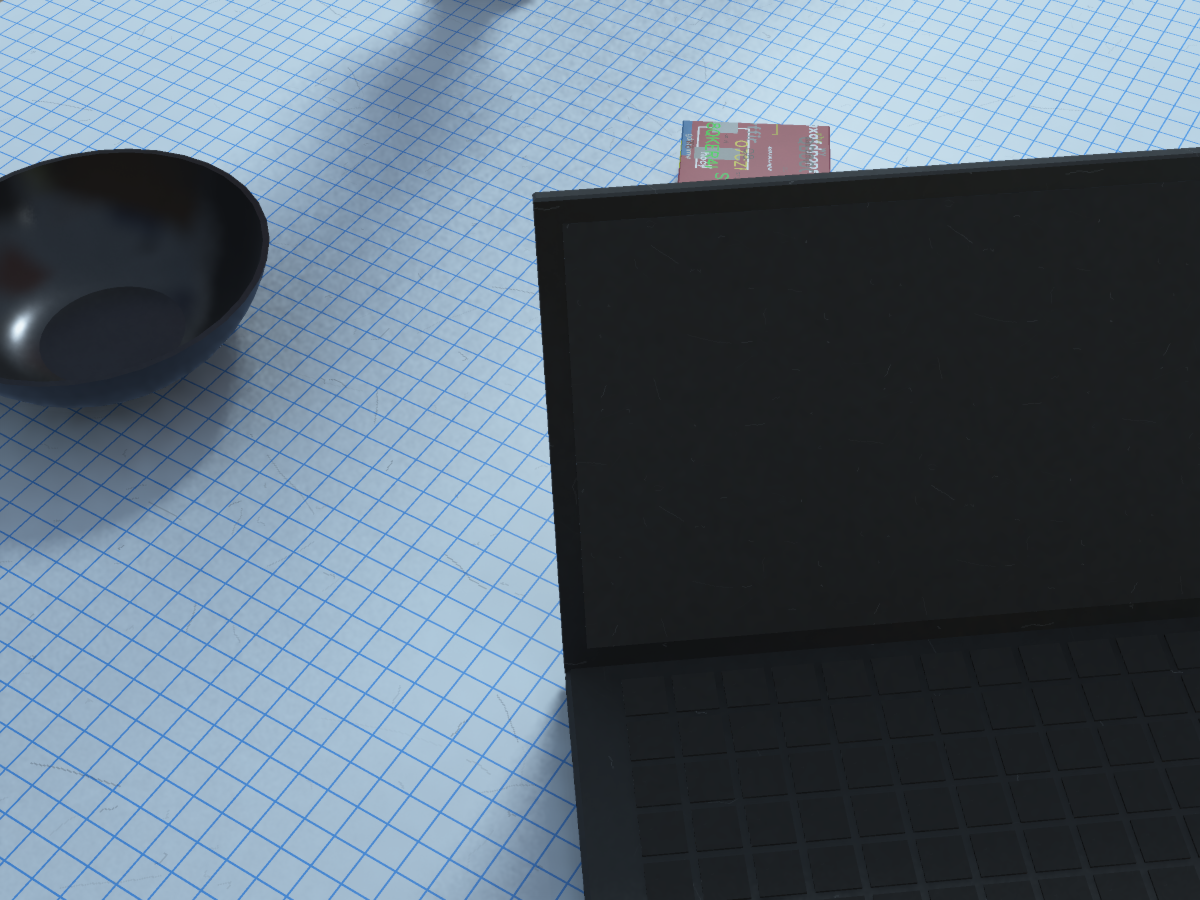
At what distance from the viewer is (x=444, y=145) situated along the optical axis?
837 mm

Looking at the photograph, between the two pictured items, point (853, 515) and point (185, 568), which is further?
point (185, 568)

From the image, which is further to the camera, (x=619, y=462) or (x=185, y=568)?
(x=185, y=568)

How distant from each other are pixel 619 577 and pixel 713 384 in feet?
0.275

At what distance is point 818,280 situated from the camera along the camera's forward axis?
1.730 feet

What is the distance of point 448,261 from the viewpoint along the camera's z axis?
30.42 inches

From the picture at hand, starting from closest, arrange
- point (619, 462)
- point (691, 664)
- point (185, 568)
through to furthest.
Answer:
1. point (619, 462)
2. point (691, 664)
3. point (185, 568)

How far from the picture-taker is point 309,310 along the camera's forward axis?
2.461ft

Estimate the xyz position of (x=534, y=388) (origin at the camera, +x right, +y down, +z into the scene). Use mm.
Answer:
(-30, -28, 712)

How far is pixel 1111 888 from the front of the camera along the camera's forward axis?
529mm

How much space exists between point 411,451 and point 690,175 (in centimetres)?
20.6

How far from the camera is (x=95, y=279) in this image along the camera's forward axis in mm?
760

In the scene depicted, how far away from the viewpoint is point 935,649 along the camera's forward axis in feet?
1.960

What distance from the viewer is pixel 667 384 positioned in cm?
54.1

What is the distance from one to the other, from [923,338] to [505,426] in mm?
221

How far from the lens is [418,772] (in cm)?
57.8

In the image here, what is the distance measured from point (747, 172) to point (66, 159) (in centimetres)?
33.0

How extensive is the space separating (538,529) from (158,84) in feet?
1.297

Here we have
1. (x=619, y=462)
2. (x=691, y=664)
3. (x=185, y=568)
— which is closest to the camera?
(x=619, y=462)

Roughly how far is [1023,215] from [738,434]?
12.1cm

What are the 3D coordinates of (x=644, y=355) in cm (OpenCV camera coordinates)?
(1.5, -3.2, 53.5)

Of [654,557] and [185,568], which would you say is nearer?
[654,557]

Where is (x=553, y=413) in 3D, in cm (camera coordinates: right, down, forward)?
(-1.6, -1.3, 54.3)
